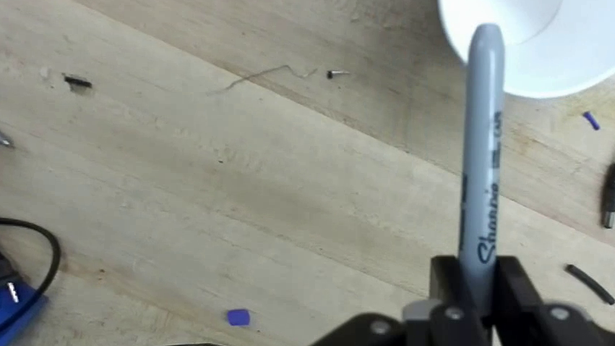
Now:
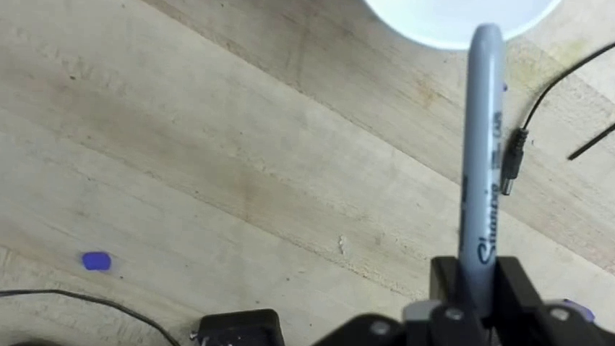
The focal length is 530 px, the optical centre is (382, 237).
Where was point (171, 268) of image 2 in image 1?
[300, 320]
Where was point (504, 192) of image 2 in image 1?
[607, 225]
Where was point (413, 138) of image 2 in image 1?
[512, 183]
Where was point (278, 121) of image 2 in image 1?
[389, 180]
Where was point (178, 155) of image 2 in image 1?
[305, 218]
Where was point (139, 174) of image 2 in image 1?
[273, 238]
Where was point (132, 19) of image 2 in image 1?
[267, 108]
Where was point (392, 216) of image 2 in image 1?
hidden
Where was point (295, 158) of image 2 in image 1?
[405, 211]
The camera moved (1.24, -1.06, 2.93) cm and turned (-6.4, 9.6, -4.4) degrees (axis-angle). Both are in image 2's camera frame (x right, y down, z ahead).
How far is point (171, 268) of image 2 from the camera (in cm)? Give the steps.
Same point in image 1: (300, 320)
Lens distortion: small
Without the rotation = (300, 320) rotated by (6.4, -9.6, 4.4) degrees = (203, 252)
Shift in x = 203 - 171 = 32 px
Pixels from centre = 203 - 382 = -179 px
Depth = (focal length * move right - pixels from centre * move ahead) / shift = (530 * 1.24 - (-179) * 2.93) / 32 = (657.2 - (-524.47)) / 32 = 1181.67 / 32 = 36.9 cm
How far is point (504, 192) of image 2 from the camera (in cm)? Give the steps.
Same point in image 1: (607, 225)
Lens distortion: small
Without the rotation = (607, 225) rotated by (6.4, -9.6, 4.4) degrees = (512, 181)
Shift in y = 181 - 192 = -11 px
Pixels from centre = 181 - 237 = -56 px
Depth = (focal length * move down - pixels from centre * move ahead) / shift = (530 * (-1.06) - (-56) * 2.93) / (-11) = (-561.8 - (-164.08)) / (-11) = -397.72 / (-11) = 36.2 cm
